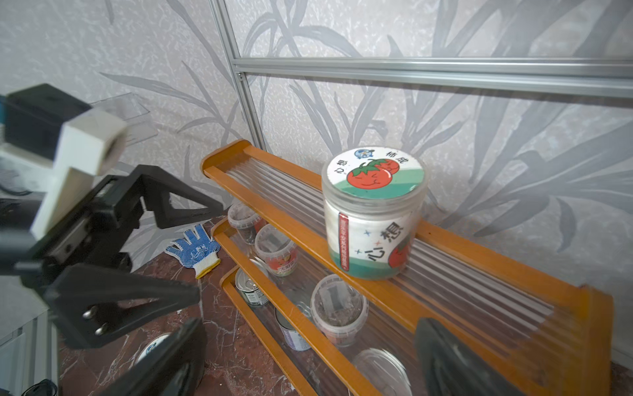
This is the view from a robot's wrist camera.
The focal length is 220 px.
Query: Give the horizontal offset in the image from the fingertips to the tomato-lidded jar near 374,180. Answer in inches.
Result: For the tomato-lidded jar near 374,180: 1.9in to the right.
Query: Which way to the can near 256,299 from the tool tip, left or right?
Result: Left, judging by the image.
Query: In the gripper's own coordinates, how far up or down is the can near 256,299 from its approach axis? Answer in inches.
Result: The up/down offset of the can near 256,299 from the tool axis, in the gripper's own frame, is 12.0in down.
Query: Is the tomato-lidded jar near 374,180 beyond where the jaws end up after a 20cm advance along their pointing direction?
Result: No.
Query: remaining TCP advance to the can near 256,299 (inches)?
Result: Around 10.8in to go.
